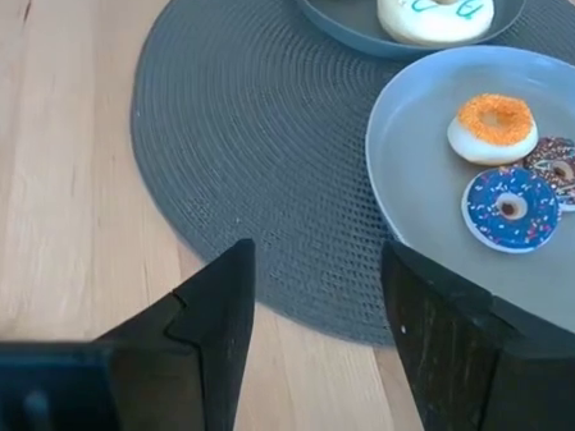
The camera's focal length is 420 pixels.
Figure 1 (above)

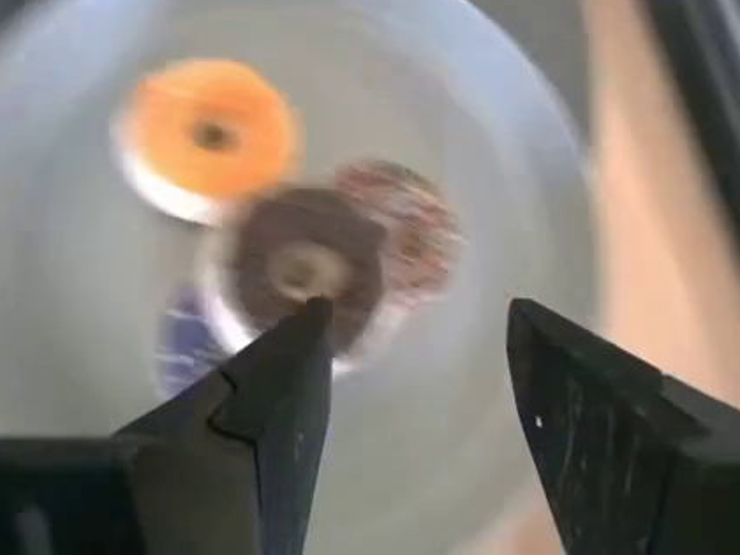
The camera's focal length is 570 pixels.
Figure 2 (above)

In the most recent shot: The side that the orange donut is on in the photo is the left.
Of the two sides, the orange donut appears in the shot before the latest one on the right.
